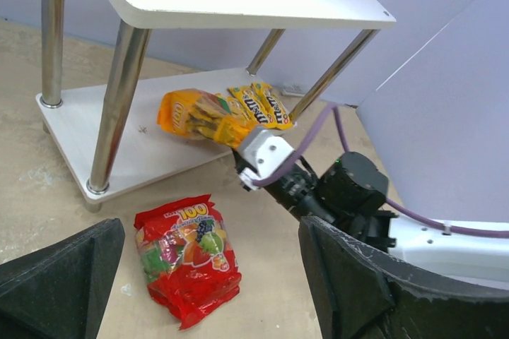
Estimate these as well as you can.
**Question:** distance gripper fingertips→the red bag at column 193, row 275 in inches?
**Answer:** 12.4 in

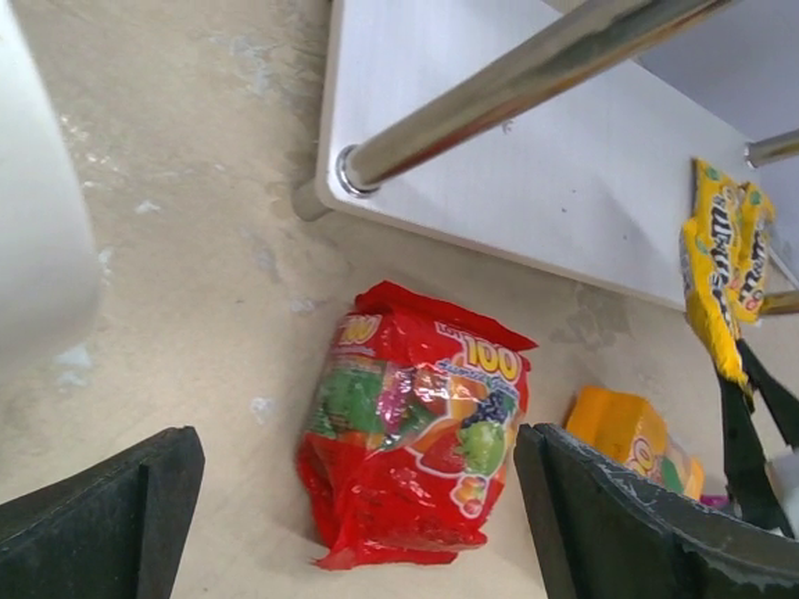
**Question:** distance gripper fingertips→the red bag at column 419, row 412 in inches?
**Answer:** 7.4 in

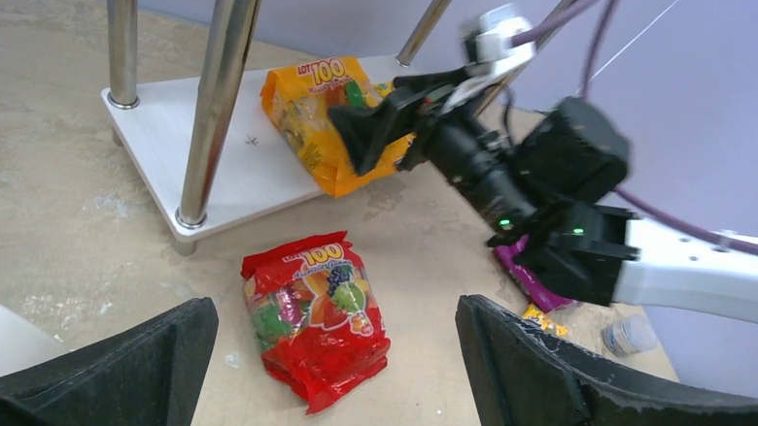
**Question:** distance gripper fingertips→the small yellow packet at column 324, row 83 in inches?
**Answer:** 16.7 in

